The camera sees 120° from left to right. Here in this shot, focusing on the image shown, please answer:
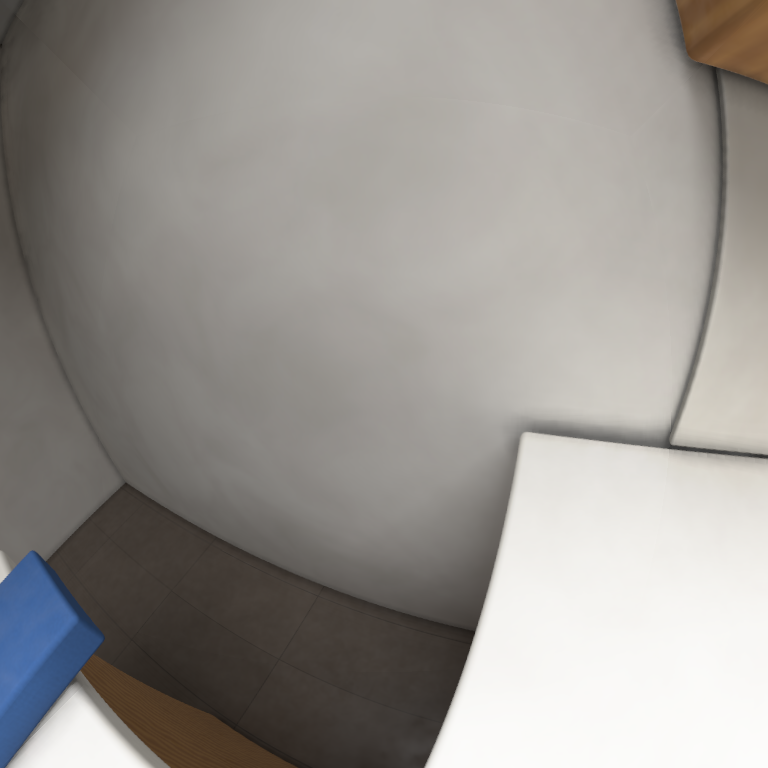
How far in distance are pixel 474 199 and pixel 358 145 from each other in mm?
176

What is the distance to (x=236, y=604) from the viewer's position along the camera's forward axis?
117.9cm

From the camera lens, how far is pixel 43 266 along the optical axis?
39.94 inches

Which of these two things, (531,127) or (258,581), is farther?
(258,581)

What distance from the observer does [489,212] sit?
16.33 inches

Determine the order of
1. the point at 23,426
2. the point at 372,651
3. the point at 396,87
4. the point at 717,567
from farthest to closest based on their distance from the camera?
the point at 23,426 > the point at 372,651 > the point at 396,87 > the point at 717,567

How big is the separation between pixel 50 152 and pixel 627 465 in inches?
67.17

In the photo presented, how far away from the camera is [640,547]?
1.050ft

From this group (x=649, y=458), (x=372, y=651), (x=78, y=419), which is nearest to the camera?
(x=649, y=458)

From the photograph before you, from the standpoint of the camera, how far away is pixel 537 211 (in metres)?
0.39

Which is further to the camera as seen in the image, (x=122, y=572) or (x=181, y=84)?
(x=122, y=572)

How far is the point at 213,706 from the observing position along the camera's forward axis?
801 mm

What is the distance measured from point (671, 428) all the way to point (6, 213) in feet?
8.10

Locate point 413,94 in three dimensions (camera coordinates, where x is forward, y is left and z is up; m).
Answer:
(0.363, -0.037, 0.367)

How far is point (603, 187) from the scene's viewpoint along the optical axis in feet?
1.11

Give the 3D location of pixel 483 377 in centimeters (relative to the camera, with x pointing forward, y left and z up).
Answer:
(54.2, -15.1, 1.0)

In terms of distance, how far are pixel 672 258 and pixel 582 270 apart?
127 mm

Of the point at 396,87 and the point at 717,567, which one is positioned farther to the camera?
the point at 396,87

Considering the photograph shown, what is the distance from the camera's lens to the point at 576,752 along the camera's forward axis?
0.522 feet

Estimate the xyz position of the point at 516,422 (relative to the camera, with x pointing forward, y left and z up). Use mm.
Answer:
(559, -212, -62)

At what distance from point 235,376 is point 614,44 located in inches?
35.34

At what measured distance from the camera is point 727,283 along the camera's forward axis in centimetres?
30.2

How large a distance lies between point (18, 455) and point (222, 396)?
5.001 ft
